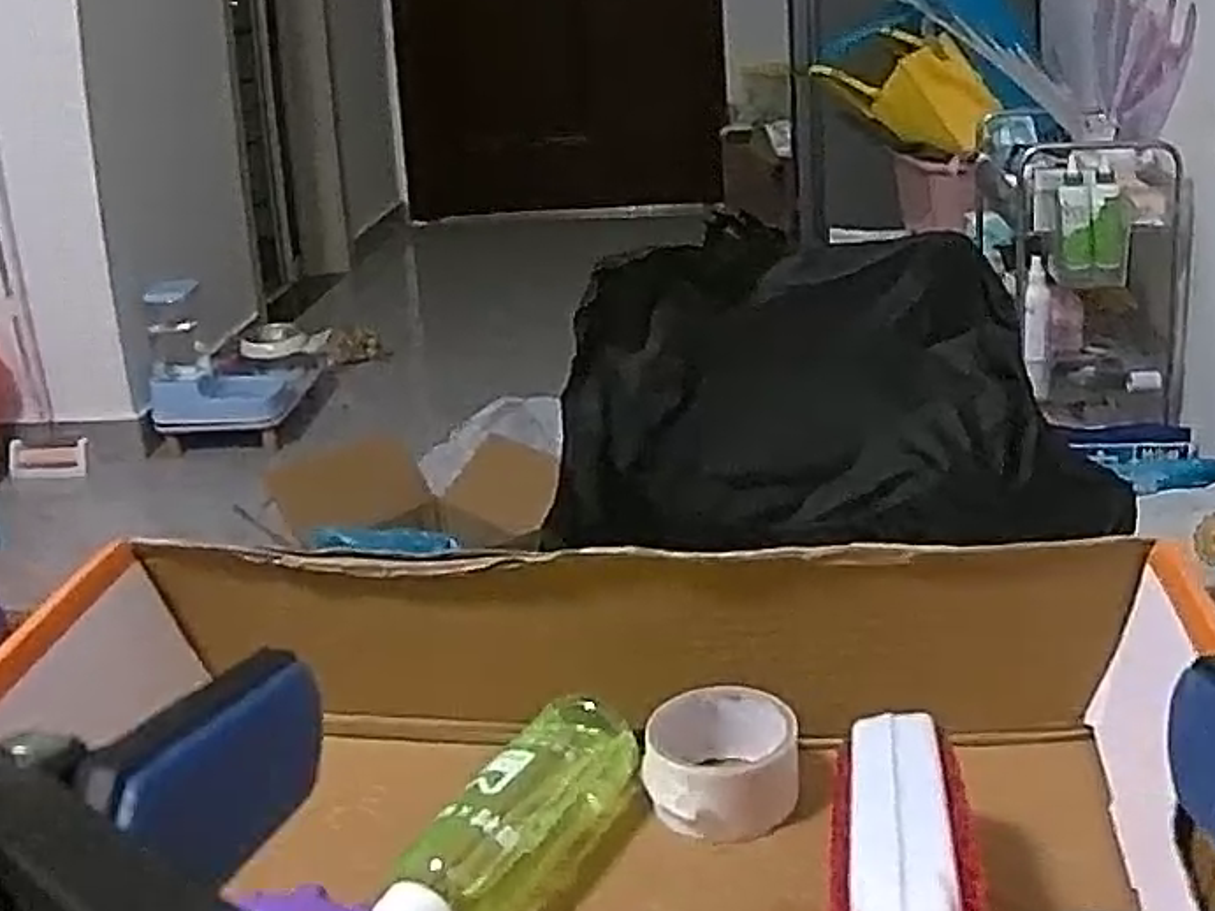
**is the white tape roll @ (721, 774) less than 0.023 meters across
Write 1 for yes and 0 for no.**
0

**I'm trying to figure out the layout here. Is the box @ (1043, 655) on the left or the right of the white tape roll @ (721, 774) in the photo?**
right

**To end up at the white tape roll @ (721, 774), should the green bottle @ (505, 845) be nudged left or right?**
right

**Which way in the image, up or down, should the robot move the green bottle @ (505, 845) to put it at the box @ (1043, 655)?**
up

